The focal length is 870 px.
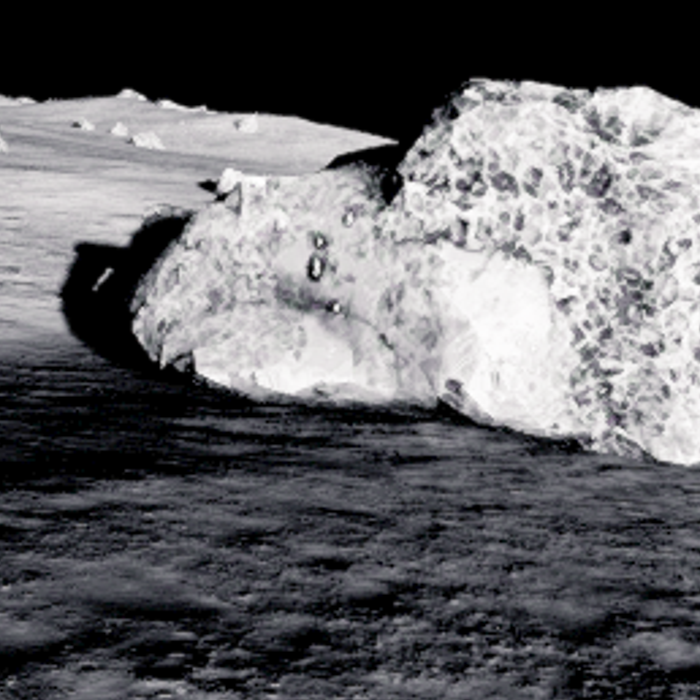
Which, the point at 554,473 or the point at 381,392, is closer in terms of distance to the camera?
the point at 554,473

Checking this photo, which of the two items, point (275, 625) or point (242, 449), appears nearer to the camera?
point (275, 625)

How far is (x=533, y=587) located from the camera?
1062cm

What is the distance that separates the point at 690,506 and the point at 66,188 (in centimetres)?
4590

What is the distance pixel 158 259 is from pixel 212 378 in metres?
5.00

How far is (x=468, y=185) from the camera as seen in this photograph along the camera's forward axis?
16.6m

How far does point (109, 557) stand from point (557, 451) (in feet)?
34.5

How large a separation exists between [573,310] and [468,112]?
173 inches

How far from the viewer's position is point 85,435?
50.4 feet

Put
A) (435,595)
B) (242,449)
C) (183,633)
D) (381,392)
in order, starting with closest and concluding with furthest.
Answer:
(183,633), (435,595), (242,449), (381,392)

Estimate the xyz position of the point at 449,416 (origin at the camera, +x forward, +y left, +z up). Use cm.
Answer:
(1863, -208, -133)

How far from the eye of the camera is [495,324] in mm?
15970

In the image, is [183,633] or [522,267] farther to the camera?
[522,267]

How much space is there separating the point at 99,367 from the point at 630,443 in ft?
46.1

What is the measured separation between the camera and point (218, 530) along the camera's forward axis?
1119 centimetres

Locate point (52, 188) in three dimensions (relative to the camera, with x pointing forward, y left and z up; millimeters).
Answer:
(52278, 18303, 10059)

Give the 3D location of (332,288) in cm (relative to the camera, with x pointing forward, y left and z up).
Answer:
(1833, 39, 135)

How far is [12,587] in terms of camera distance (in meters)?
8.71

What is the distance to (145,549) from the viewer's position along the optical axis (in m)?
10.2

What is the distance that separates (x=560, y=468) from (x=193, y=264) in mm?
9565

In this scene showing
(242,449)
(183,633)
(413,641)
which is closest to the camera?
(183,633)

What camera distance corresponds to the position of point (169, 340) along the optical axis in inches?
771

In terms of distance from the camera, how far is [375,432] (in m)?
18.0
